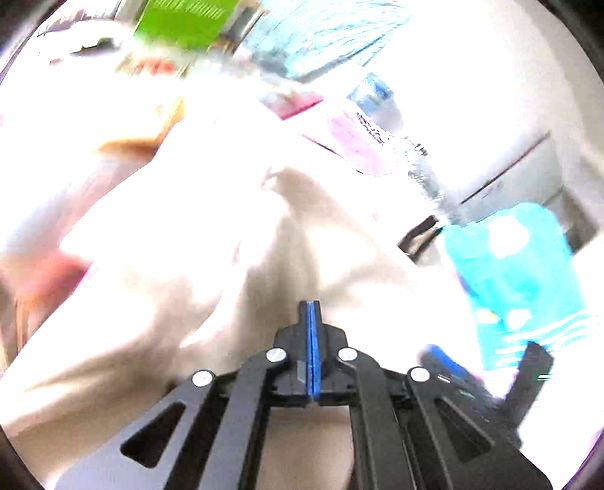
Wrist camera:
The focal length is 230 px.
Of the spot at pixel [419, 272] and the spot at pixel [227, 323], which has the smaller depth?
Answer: the spot at pixel [227, 323]
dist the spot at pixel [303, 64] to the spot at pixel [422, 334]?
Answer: around 172.1 cm
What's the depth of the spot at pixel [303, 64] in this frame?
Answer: around 120.8 cm
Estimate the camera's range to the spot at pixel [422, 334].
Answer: around 17.4 cm
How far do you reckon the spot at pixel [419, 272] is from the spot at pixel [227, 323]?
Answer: around 17.9 cm
